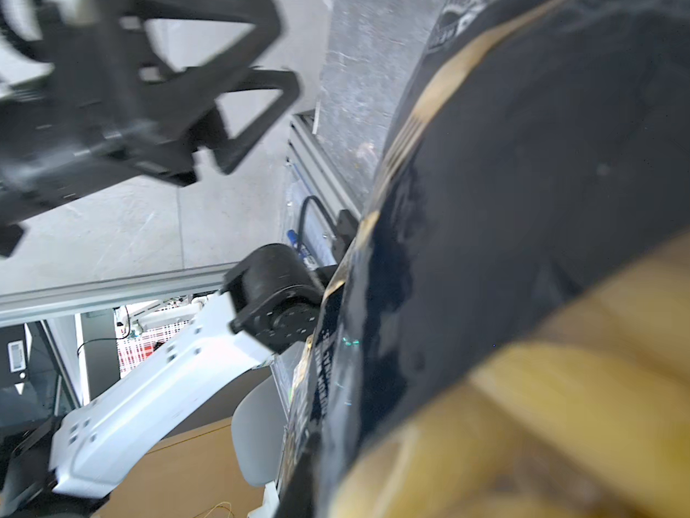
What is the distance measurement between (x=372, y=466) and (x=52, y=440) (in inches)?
16.30

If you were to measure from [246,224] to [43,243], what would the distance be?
287 millimetres

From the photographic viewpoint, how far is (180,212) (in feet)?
2.043

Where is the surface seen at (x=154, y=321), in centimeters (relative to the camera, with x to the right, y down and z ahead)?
(-60.8, 18.7, 124.8)

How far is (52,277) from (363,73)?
56.2 cm

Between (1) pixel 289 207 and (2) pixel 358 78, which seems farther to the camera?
(1) pixel 289 207

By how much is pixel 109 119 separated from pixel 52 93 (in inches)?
1.30

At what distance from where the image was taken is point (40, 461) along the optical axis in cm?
34.7

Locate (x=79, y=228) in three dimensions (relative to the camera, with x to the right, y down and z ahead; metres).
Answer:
(-0.390, -0.044, 0.574)

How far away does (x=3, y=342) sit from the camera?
73.2 centimetres

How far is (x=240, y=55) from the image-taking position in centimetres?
17.1

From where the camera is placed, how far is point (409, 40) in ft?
1.018

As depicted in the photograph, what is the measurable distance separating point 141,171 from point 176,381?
20.8 centimetres

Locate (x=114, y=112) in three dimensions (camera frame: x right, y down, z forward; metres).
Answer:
(-0.097, -0.059, 0.161)

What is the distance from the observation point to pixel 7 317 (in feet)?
1.961

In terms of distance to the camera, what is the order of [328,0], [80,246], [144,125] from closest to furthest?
[144,125] < [328,0] < [80,246]

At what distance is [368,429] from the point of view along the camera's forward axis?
0.070m

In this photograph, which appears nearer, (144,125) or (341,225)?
(144,125)

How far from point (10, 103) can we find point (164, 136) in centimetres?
7.9

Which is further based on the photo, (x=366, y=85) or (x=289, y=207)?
(x=289, y=207)

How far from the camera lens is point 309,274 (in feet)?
1.127

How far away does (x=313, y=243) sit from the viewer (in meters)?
0.559

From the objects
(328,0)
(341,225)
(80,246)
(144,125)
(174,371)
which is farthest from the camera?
(80,246)
